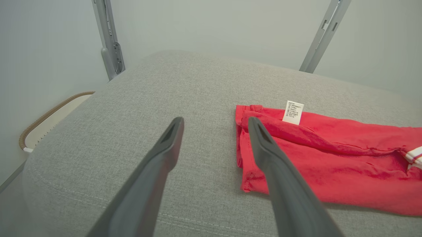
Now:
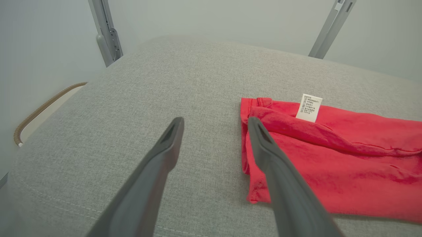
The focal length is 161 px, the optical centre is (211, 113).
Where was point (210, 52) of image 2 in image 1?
[209, 66]
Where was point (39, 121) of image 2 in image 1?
[44, 128]
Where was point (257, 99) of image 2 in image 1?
[250, 106]
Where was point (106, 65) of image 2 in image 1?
[110, 77]
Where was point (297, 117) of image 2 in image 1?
[283, 120]
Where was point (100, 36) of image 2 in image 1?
[104, 49]
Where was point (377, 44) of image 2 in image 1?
[362, 60]
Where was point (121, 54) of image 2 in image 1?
[123, 67]
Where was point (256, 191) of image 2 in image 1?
[248, 182]
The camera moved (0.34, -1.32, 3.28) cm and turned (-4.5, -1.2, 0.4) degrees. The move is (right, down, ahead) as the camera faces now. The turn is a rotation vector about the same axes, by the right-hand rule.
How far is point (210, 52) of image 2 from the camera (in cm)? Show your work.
Match in image 1: (209, 66)
Lens distortion: small
With the camera's turn undone = (209, 66) rotated by (4.5, 1.2, -0.4) degrees = (212, 52)
Parallax in x = 212 - 210 = 2 px, too small to triangulate
Estimated depth ≈ 38.6 cm
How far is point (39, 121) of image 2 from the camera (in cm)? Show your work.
Match in image 1: (44, 128)
Lens distortion: too large to triangulate
Estimated depth ≈ 45.5 cm
